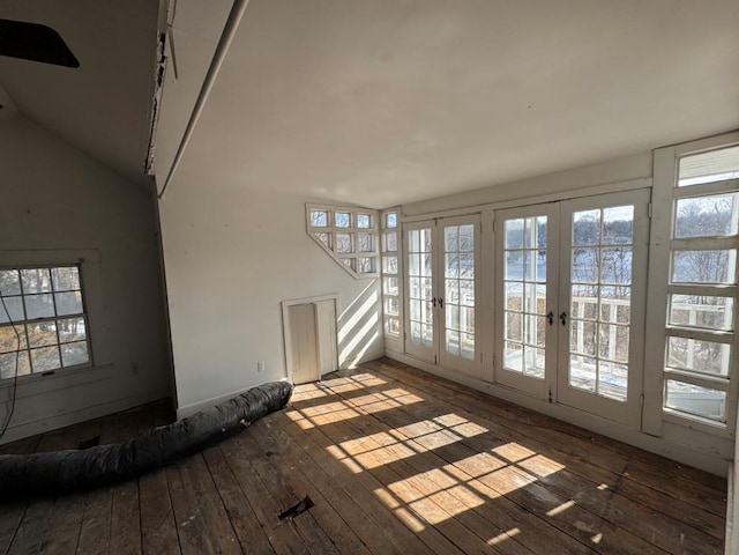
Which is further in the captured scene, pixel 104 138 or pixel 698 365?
pixel 104 138

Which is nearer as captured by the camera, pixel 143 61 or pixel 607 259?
pixel 143 61

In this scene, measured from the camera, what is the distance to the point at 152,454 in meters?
2.52

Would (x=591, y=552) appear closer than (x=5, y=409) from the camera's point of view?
Yes

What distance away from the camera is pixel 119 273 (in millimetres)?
3688

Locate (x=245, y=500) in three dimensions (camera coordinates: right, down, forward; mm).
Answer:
(-885, 1585, 2213)

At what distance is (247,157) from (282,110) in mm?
952

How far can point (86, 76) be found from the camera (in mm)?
1962

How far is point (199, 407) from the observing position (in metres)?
3.37

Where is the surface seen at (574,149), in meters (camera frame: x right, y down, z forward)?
(1.60, -0.99, 2.42)

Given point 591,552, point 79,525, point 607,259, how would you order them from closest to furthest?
point 591,552, point 79,525, point 607,259

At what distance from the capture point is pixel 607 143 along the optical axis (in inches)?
90.7

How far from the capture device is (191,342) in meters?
3.32

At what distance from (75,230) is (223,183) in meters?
1.72

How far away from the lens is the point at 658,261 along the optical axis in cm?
241

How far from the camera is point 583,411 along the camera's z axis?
2.90m

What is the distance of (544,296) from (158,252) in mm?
4305

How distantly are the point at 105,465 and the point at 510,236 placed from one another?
414 cm

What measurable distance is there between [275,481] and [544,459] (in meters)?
2.14

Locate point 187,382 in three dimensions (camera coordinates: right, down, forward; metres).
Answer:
(-1.93, 1.11, 3.30)

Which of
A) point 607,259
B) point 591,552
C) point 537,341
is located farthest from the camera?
point 537,341

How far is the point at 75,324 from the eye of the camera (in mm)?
3467

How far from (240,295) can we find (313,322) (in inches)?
40.6
